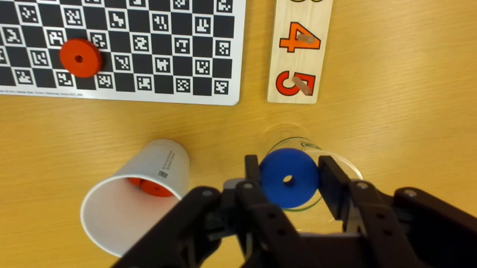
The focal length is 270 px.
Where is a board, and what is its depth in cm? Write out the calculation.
Pixel: (302, 15)
Opposite edges: (272, 48), (324, 53)
Span in the image = √((324 − 272)² + (53 − 48)²) = 52 px
Real span ≈ 5.4 cm
Depth = focal length × real span / span in the image = 270 × 5.4 / 52 = 28.0 cm
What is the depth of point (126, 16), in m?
0.256
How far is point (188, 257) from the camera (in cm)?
9.6
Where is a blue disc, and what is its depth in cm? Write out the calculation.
Pixel: (287, 162)
Opposite edges: (286, 148), (291, 207)
Span in the image = √((291 − 286)² + (207 − 148)²) = 59 px
Real span ≈ 3.6 cm
Depth = focal length × real span / span in the image = 270 × 3.6 / 59 = 16.5 cm
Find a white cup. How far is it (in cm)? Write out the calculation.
Pixel: (121, 211)
Opposite edges: (90, 238), (183, 148)
Span in the image = √((183 − 90)² + (238 − 148)²) = 129 px
Real span ≈ 12.4 cm
Depth = focal length × real span / span in the image = 270 × 12.4 / 129 = 26.0 cm
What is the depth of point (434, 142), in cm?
33.2
